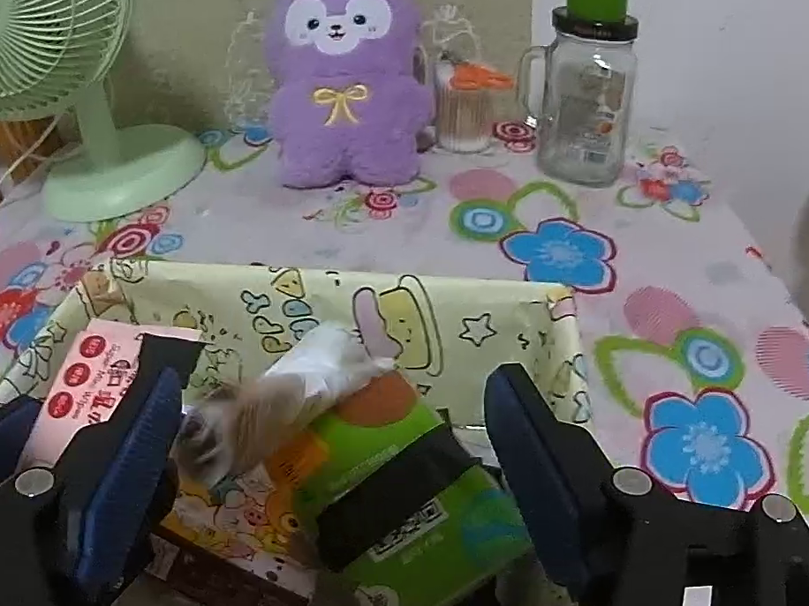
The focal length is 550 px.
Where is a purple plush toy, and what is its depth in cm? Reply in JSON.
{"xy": [352, 108], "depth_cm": 42.3}
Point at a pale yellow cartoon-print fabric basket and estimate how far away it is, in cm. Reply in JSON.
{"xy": [450, 331], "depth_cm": 19.7}
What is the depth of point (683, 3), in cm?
44.2
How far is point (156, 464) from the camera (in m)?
0.089
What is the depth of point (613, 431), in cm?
23.0
